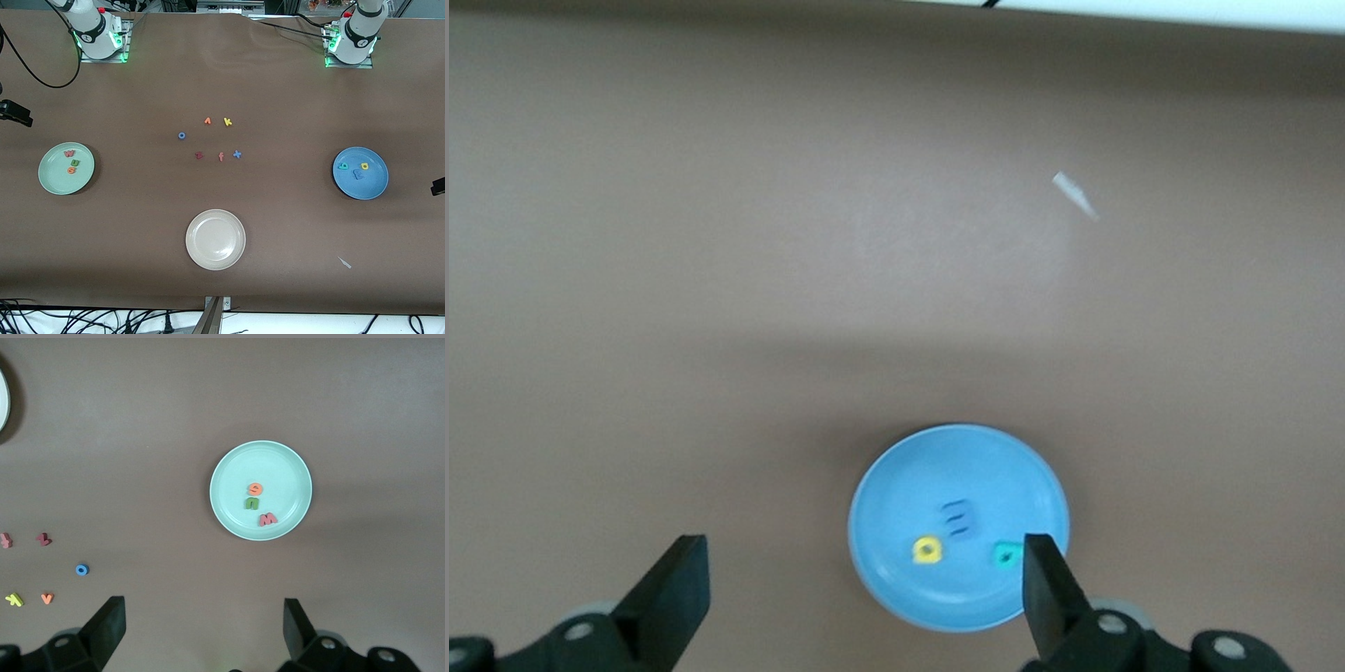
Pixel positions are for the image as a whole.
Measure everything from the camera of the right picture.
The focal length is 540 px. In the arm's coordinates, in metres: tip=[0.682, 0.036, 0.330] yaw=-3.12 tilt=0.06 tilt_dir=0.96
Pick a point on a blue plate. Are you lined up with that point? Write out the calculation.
Blue plate: pixel (912, 490)
Spot straight below the gripper: (903, 359)
Offset right in the image ≈ 0.005 m
Offset up in the image ≈ -0.123 m
Image right, in the arm's axes = (cos(yaw), sin(yaw)) = (cos(-3.12), sin(-3.12)) = (-1.000, -0.022)
Image up, in the arm's axes = (-sin(yaw), cos(yaw)) = (0.022, -1.000)
Move = offset right × image right + offset up × image up = 0.005 × (-1.000, -0.022) + (-0.123) × (0.022, -1.000) = (-0.008, 0.123) m
Goal = tip + move = (0.682, 0.036) + (-0.008, 0.123) = (0.674, 0.159) m
Length of the move = √((-0.008)² + 0.123²) = 0.123 m
Lined up (within 0.02 m)? 0.123 ≥ 0.02, so no
